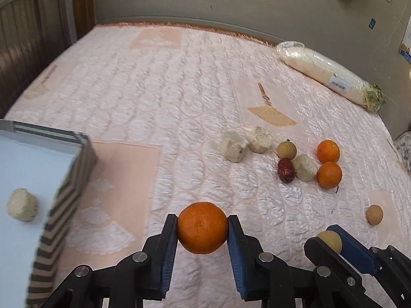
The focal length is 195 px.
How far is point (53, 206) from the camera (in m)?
0.110
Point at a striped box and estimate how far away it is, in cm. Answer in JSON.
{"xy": [72, 186], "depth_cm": 13.4}
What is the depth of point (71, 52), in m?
0.293
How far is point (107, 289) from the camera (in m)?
0.066
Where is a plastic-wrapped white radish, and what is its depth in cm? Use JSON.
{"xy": [327, 74], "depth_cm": 32.4}
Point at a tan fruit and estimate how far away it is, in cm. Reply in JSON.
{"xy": [286, 149], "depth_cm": 20.1}
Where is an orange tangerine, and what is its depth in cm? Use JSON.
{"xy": [201, 232], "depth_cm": 10.7}
